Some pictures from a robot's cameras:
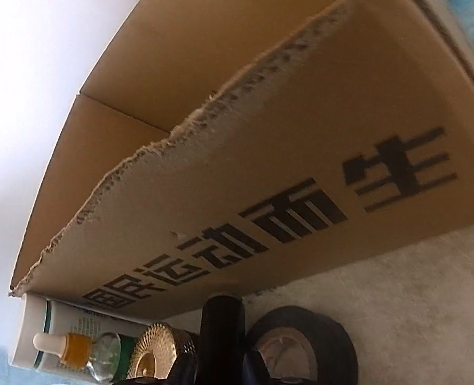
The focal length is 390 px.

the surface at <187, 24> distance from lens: 11.7 inches
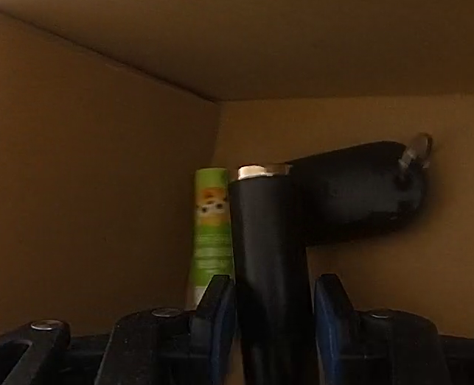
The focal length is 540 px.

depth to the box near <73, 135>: 6.4 inches
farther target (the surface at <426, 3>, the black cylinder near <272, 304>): the black cylinder near <272, 304>
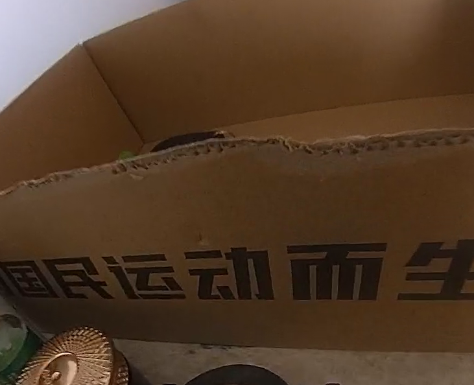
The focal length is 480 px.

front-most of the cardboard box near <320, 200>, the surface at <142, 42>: the cardboard box near <320, 200>
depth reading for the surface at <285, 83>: 13.7 inches
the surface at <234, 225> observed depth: 6.0 inches
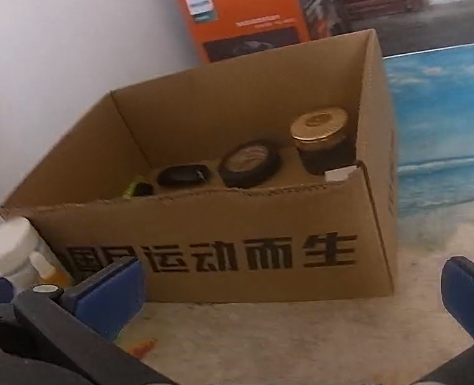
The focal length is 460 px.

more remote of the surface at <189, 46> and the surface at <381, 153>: the surface at <189, 46>
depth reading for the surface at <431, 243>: 12.3 inches
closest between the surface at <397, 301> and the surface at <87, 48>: the surface at <397, 301>
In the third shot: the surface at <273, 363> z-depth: 7.8 inches
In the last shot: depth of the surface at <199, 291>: 13.4 inches
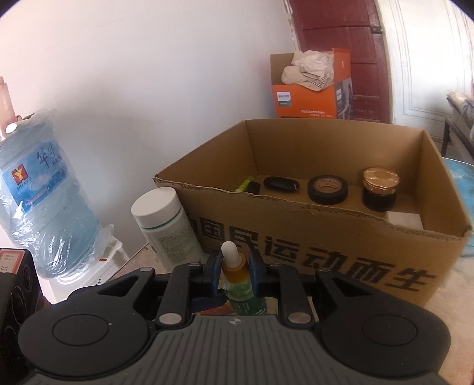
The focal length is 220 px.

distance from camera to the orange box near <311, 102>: 44.7 inches
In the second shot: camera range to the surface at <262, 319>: 5.1 inches
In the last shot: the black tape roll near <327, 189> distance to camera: 12.4 inches
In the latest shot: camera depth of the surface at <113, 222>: 30.0 inches
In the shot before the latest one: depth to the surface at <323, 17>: 57.6 inches
